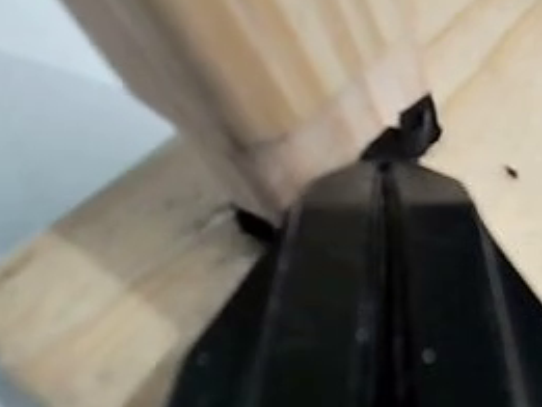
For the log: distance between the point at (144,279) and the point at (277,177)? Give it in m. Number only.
0.024
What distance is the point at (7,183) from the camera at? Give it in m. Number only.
0.109
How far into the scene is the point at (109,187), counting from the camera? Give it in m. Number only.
0.107
